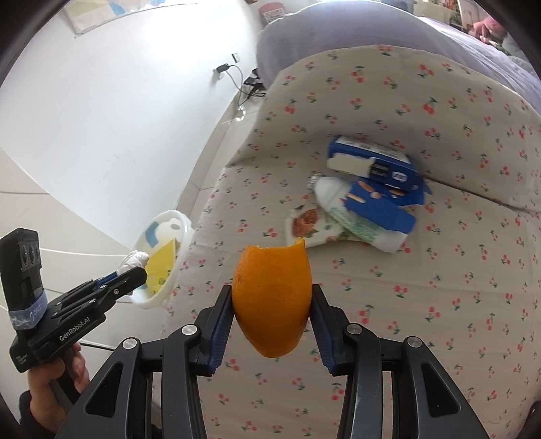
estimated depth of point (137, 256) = 18 cm
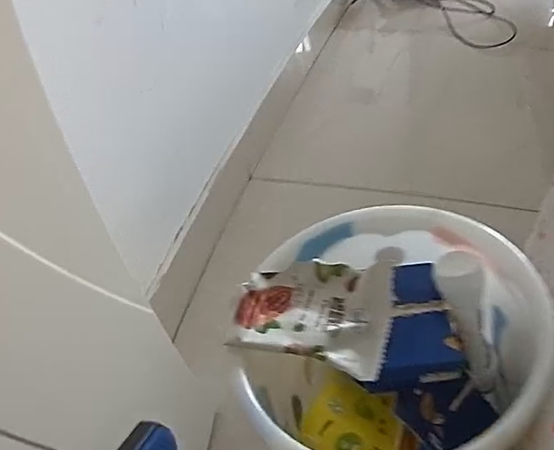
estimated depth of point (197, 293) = 71 cm
